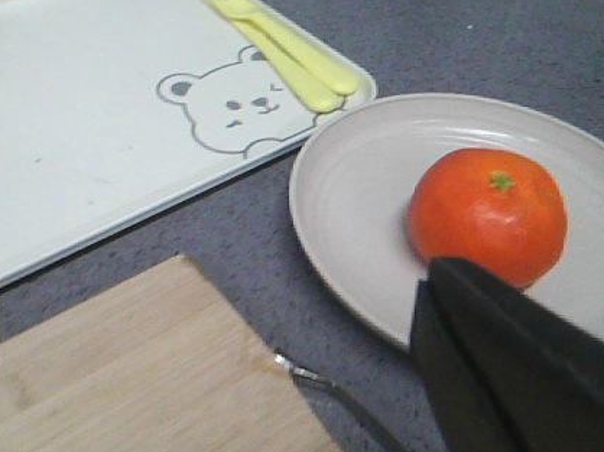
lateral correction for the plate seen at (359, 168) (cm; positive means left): -9
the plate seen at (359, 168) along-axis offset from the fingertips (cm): 29
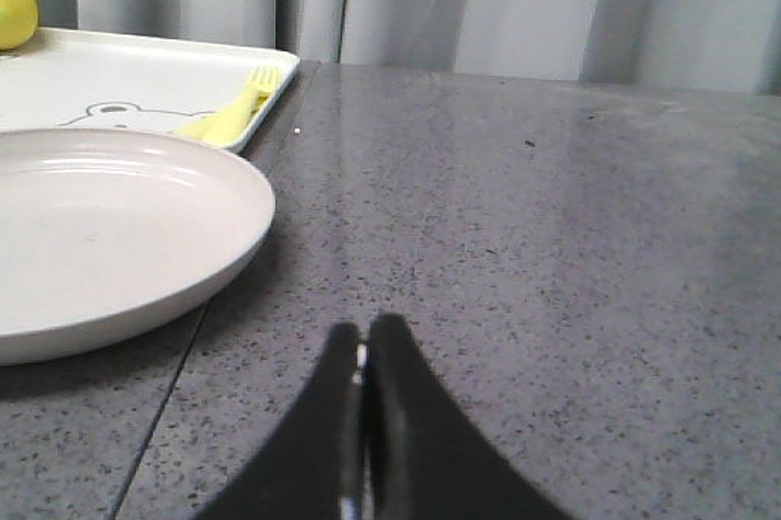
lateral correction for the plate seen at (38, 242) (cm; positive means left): +15
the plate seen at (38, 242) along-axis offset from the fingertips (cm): 20
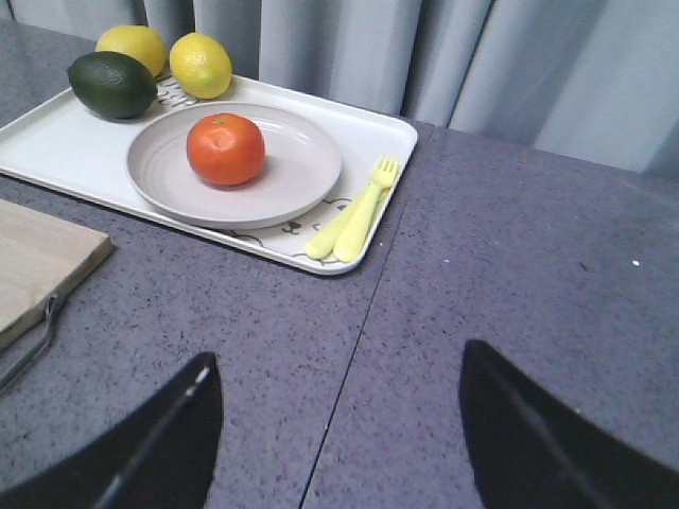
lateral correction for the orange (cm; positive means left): +10
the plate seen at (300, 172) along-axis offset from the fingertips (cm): 41
